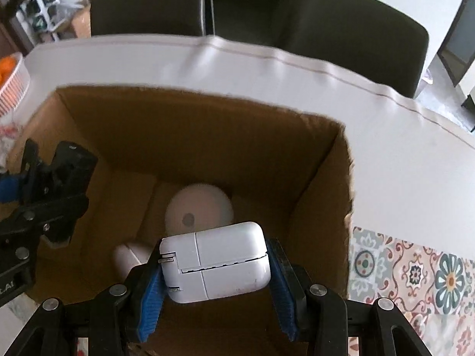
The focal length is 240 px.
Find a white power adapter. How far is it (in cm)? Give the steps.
Pixel: (218, 265)
Opposite edges: (162, 273), (267, 253)
Apparent size = √((267 − 162)² + (273 − 253)²) = 107 px
Physical size ≈ 4.2 cm
Depth = focal length × physical size ÷ apparent size = 240 × 4.2 ÷ 107 = 9.4 cm
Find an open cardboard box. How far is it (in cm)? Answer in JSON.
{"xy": [325, 196], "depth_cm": 13.8}
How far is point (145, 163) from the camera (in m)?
0.24
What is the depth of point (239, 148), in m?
0.17
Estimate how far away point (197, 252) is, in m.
0.09
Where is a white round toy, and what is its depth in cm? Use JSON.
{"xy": [199, 212], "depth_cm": 22.0}
